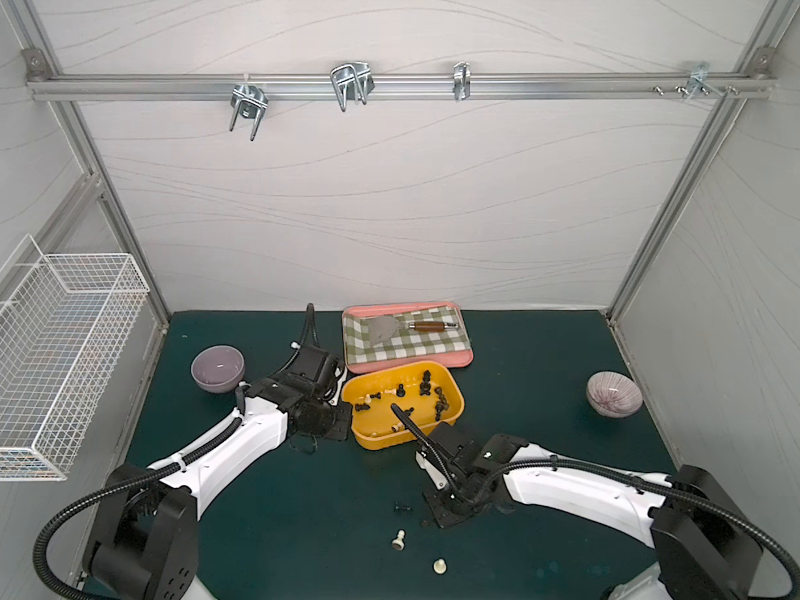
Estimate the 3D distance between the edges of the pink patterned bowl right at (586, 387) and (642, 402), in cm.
11.5
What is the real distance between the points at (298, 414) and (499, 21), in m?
0.702
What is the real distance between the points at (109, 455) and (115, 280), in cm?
48.1
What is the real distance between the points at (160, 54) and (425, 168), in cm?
50.6
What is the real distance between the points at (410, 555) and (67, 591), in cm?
56.4
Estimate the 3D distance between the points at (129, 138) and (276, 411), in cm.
67.1
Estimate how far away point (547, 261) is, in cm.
119.7
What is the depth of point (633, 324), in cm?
122.3
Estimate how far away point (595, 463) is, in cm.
54.4
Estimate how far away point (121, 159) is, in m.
0.945
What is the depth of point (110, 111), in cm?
87.3
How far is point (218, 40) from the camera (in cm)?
78.6
